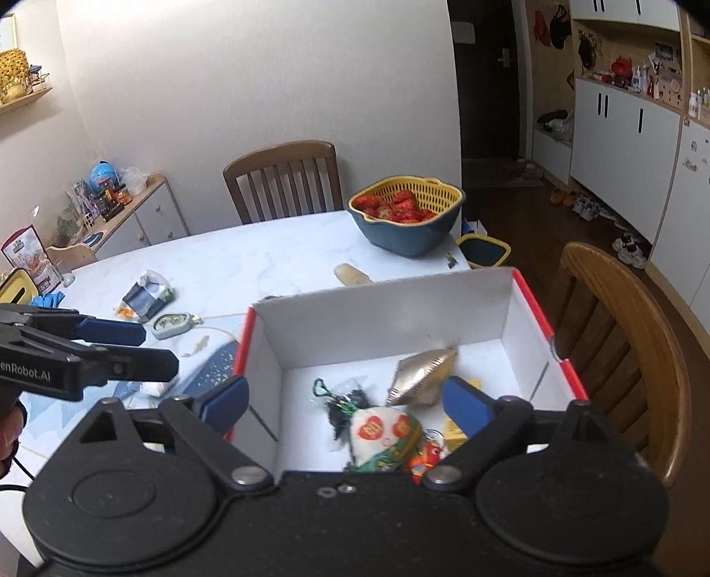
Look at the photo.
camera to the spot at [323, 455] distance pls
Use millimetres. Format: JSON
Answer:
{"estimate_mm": 309}
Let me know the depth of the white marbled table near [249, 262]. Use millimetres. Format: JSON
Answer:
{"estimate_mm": 609}
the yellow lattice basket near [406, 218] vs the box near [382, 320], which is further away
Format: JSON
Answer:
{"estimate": "yellow lattice basket"}
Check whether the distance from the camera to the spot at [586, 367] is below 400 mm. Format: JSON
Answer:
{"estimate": false}
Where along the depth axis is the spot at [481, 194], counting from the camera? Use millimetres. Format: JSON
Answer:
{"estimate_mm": 2285}
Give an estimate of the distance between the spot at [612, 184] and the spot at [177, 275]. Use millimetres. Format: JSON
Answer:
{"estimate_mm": 2359}
